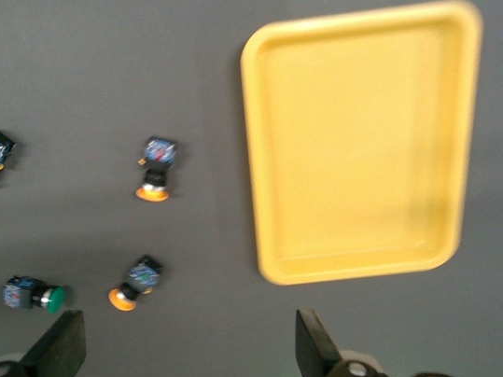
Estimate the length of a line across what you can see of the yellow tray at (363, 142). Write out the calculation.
Physical size: about 33.5 cm
Edge pixels: (358, 12), (381, 275)
Apparent size = sqrt((381 - 358)^2 + (275 - 12)^2) = 264 px
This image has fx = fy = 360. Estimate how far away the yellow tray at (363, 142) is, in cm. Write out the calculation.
Depth = focal length * physical size / apparent size = 360 * 33.5 / 264 = 45.7 cm
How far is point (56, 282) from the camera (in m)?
0.54
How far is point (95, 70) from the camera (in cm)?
44.4
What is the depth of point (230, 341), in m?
0.57
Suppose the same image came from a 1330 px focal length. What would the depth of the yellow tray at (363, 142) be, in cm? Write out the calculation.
Depth = focal length * physical size / apparent size = 1330 * 33.5 / 264 = 168.8 cm
